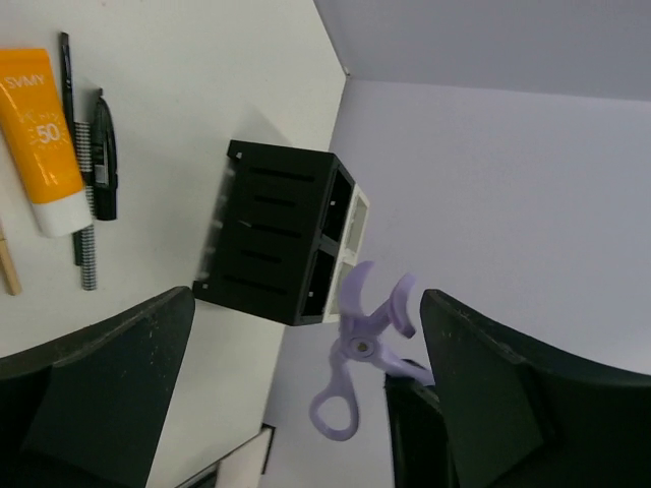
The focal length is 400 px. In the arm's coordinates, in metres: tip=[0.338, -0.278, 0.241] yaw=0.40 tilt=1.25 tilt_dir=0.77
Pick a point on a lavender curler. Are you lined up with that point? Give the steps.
Lavender curler: at (358, 341)
Going straight down, the gripper lands: left of the picture
Gap right in the picture ≈ 0.008 m
Gap up in the picture ≈ -0.024 m
Picture right, in the arm's axes = (cos(yaw), sin(yaw)) = (cos(0.40), sin(0.40)) = (0.921, 0.389)
Picture up, in the arm's axes = (-sin(yaw), cos(yaw)) = (-0.389, 0.921)
Move = gap right × picture right + gap up × picture up = 0.008 × (0.921, 0.389) + (-0.024) × (-0.389, 0.921) = (0.017, -0.019) m
New position = tip + move = (0.338, -0.278) + (0.017, -0.019) = (0.355, -0.297) m
Length of the move = √(0.017² + (-0.019)²) = 0.025 m
Lined up (within 0.02 m)? 0.025 ≥ 0.02, so no
